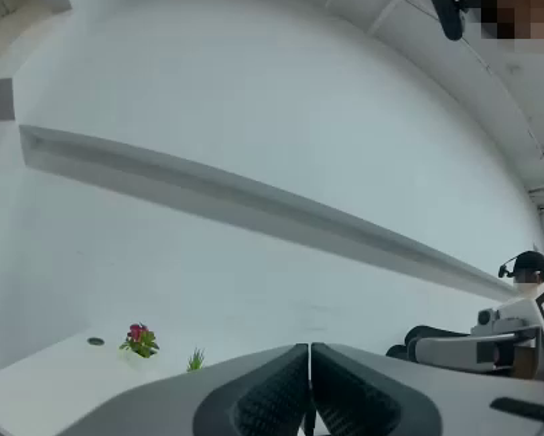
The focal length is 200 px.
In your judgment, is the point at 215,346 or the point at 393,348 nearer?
the point at 215,346

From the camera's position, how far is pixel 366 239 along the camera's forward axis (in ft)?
3.107

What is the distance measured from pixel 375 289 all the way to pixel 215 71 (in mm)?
1281

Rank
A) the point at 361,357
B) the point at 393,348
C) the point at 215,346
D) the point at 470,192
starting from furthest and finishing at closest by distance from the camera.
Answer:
the point at 470,192 > the point at 393,348 > the point at 215,346 > the point at 361,357

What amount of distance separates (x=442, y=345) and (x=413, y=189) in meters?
1.047

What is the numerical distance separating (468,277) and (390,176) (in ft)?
3.823

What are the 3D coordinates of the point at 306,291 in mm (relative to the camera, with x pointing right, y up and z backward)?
(144, -322, -833)

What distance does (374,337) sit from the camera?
33.22 inches

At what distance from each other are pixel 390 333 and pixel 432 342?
3.439ft

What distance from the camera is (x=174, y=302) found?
728 mm

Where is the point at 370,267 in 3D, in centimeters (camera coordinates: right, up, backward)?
(49.6, -24.6, -91.9)

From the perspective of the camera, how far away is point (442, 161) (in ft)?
3.472

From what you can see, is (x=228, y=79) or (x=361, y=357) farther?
(x=228, y=79)

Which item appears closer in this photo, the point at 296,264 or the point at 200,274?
the point at 200,274

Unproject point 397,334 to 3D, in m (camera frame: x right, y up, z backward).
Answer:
(0.689, -0.648, -0.872)

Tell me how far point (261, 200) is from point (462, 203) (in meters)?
1.347

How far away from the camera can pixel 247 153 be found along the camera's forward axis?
754 millimetres

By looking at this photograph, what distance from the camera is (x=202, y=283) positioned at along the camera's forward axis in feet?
2.506

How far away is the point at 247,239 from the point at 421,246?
2.953 ft

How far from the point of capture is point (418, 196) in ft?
3.010

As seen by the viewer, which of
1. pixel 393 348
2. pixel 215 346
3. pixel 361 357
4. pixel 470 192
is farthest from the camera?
pixel 470 192

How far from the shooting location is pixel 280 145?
79.1cm

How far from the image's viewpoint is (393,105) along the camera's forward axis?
41.07 inches
